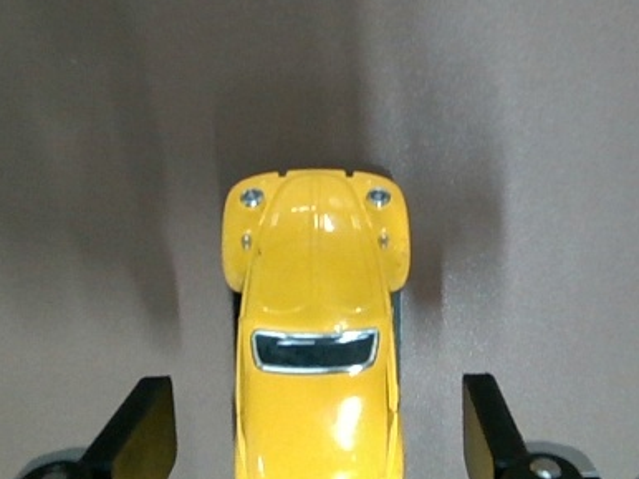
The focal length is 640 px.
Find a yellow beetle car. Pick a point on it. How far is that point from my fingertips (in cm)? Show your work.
Where the fingertips would meet: pixel (319, 395), depth ≈ 16.4 cm
Yellow beetle car: pixel (315, 241), depth ≈ 14.2 cm
Ahead = object depth - fingertip depth = 14.2 - 16.4 = -2.2 cm
Right of the fingertips ≈ 0.1 cm
Down from the fingertips ≈ -4.2 cm
Straight-line distance = √(ahead² + right² + down²) = √((-2.2)² + 0.1² + (-4.2)²) = 4.7 cm
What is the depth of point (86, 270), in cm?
16.9
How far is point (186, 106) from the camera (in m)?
0.162
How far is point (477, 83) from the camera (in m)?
0.164
